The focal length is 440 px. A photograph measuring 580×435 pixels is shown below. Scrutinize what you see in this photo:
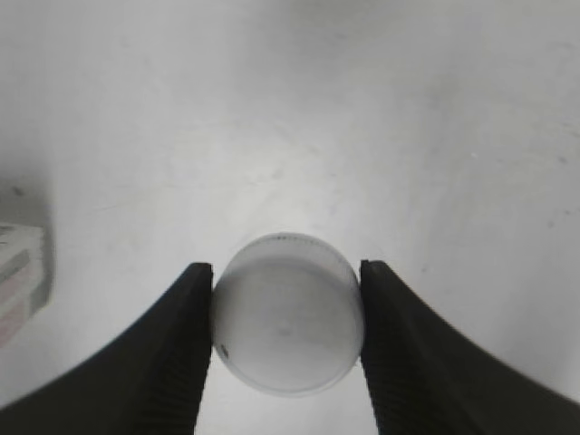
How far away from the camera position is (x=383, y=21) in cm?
22.4

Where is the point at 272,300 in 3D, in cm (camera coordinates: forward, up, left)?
(10.6, -2.4, 0.5)

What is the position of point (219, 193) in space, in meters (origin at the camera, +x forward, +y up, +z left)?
(0.256, 0.004, 0.042)

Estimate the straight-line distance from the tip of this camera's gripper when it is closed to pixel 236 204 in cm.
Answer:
14.2

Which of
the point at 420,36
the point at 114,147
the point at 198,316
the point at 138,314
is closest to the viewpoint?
the point at 198,316

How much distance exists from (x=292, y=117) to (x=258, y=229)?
69 mm

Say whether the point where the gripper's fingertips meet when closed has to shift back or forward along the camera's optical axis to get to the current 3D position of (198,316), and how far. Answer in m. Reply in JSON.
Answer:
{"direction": "back", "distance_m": 0.021}

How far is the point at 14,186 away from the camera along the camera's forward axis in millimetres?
260

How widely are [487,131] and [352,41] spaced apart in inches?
3.40

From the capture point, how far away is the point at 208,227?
263mm

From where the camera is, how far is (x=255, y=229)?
0.862 feet

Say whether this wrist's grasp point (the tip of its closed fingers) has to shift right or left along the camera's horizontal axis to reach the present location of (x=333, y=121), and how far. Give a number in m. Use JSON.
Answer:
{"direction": "right", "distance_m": 0.024}

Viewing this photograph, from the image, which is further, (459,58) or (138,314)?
(138,314)

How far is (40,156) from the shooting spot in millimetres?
254

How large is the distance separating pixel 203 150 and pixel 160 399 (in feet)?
0.618

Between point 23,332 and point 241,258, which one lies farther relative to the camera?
point 23,332

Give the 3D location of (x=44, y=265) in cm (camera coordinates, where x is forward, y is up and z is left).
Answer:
(26.6, -3.8, 14.6)

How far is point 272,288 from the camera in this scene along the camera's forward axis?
0.106 m

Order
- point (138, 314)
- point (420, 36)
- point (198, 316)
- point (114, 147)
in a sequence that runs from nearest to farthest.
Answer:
point (198, 316) < point (420, 36) < point (114, 147) < point (138, 314)

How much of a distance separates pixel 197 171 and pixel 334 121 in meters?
0.082

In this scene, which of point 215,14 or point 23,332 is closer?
point 215,14

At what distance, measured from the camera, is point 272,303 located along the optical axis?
0.349ft

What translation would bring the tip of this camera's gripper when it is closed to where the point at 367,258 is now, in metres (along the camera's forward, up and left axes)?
(0.145, -0.009, -0.046)

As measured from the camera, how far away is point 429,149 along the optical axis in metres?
0.243

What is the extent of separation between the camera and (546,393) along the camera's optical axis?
0.213ft

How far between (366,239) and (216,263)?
9.2 centimetres
